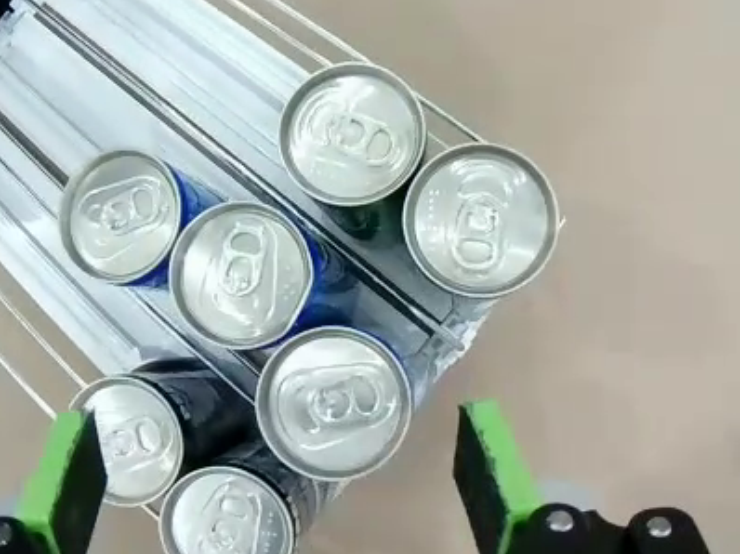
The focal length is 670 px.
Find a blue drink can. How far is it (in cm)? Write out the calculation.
Pixel: (125, 209)
Opposite edges: (89, 274), (162, 163)
Size in pixels = sqrt((162 - 89)**2 + (274 - 163)**2) = 133 px
Real size ~ 5.1 cm
Depth = focal length * real size / size in pixels = 670 * 5.1 / 133 = 25.7 cm
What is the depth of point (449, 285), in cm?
21.2
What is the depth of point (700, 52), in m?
0.335
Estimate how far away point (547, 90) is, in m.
0.353
